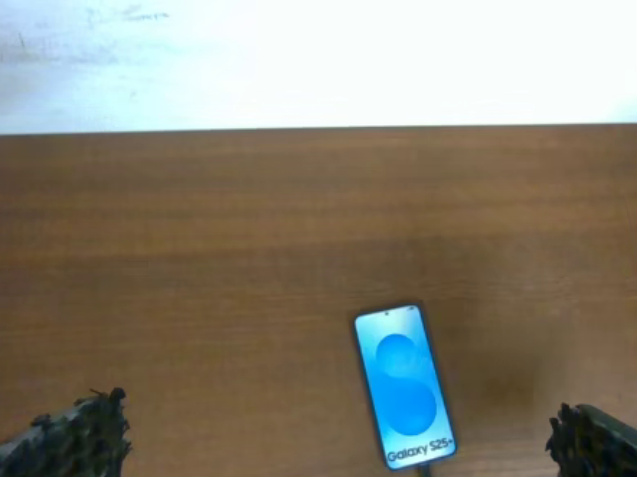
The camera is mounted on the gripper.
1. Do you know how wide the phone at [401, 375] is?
Approximately 2.9in.
